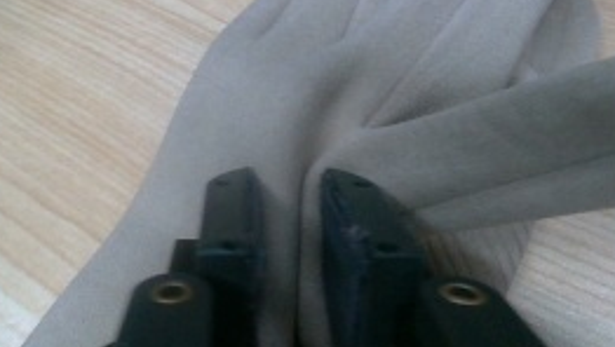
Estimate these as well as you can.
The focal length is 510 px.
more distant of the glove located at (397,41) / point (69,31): point (69,31)
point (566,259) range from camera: 12.4cm
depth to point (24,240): 14.0cm
